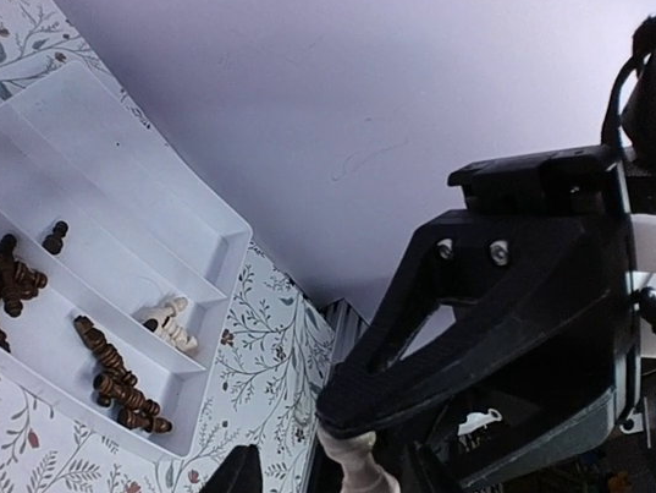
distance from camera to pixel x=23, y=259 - 245 millimeters.
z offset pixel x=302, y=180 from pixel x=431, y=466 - 449 millimeters.
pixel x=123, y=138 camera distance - 381 millimeters.
